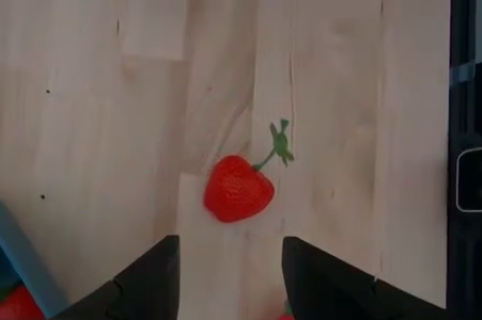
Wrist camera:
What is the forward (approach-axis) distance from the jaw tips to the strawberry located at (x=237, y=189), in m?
Approx. 0.099 m.
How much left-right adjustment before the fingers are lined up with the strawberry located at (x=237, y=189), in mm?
12 mm right, approximately.
